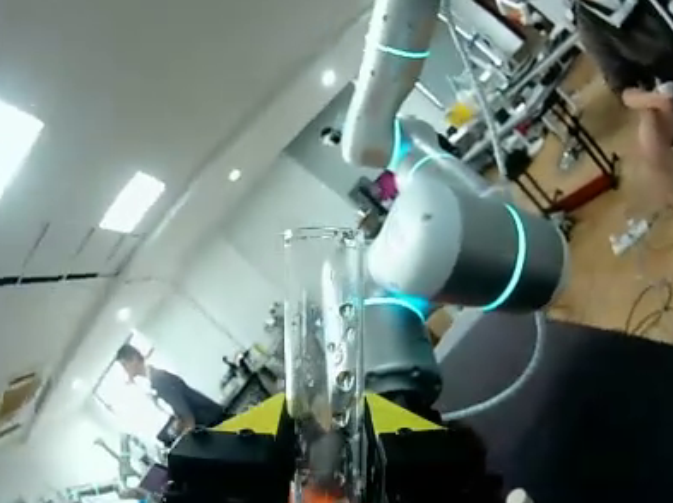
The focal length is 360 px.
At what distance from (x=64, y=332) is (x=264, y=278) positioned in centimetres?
288.2

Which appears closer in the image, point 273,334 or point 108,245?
point 108,245

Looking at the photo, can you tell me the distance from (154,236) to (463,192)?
3900mm

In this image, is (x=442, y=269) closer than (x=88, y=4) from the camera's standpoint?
Yes

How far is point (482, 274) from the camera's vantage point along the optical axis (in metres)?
0.281

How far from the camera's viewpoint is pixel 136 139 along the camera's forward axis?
91.89 inches

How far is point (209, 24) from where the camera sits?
6.773 feet

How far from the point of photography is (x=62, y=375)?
3367mm

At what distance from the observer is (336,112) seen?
18.054 ft

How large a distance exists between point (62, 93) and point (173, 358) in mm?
4472

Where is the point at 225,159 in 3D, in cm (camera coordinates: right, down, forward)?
(-122.9, -102.5, 383.1)

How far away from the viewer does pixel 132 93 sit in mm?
1948

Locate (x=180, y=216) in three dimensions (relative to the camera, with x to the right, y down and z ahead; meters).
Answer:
(-1.755, -0.405, 3.841)

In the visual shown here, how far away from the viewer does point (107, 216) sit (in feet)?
8.511

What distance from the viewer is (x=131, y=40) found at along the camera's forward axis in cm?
158.1

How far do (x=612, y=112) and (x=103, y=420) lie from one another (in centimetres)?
796.0

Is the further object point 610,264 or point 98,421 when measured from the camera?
point 98,421

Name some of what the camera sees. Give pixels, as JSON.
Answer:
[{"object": "clear test tube", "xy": [322, 397]}]
